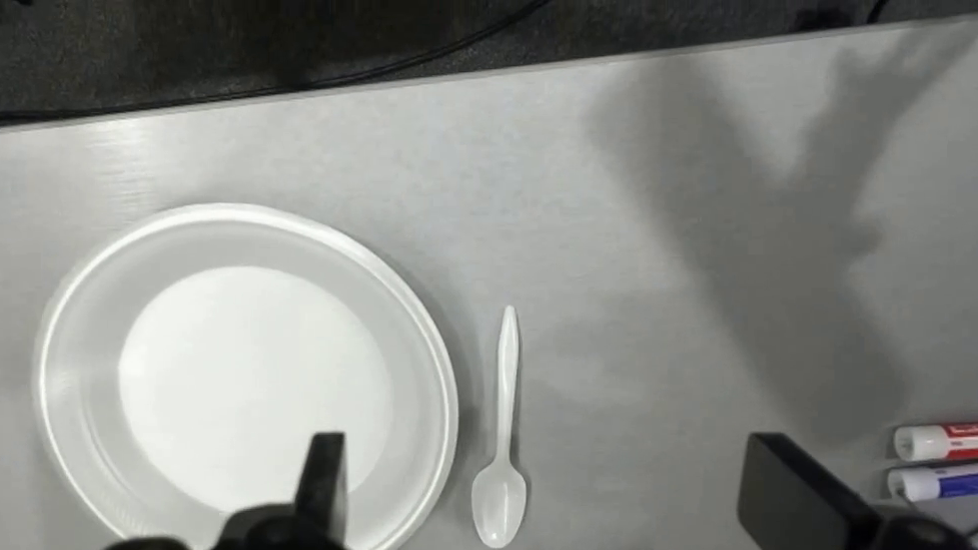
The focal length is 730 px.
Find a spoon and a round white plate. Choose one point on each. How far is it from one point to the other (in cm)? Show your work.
Spoon: pixel (500, 489), depth ≈ 41.9 cm
Round white plate: pixel (237, 337), depth ≈ 39.4 cm
Offset across the image ≈ 16.8 cm
Depth offset = 41.9 - 39.4 = 2.5 cm
Straight-line distance = √(offset across the image² + depth offset²) = √(16.8² + 2.5²) = 17.0 cm
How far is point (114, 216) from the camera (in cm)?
37.7
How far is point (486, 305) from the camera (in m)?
0.38
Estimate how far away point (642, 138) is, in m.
0.35
